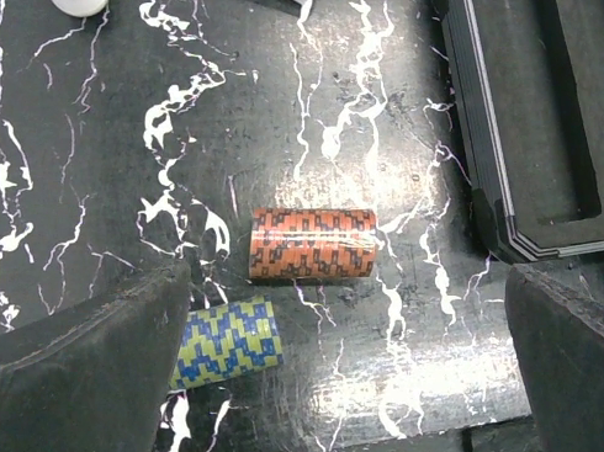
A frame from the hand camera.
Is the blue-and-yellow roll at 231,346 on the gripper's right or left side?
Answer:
Left
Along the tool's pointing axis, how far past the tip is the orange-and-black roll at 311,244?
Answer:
0.087 m
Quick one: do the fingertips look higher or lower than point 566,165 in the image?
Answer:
Lower
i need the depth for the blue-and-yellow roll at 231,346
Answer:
0.272 m
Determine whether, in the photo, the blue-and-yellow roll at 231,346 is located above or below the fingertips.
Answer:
Below
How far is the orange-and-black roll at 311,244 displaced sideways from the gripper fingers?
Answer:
0.020 m to the left
